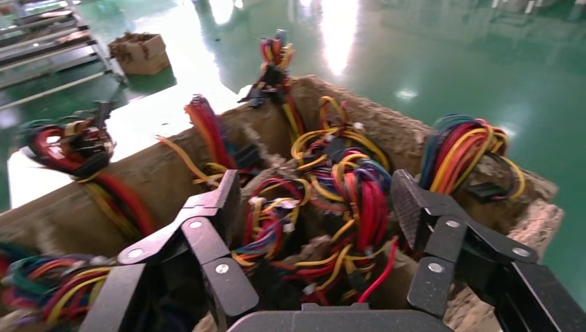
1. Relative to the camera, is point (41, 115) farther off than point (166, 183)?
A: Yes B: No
A
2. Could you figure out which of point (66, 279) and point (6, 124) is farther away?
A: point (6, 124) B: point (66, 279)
A
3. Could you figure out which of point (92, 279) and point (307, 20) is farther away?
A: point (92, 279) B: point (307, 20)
B
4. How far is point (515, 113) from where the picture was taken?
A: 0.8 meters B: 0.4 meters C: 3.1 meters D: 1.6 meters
D
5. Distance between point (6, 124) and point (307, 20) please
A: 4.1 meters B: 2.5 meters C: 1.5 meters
B
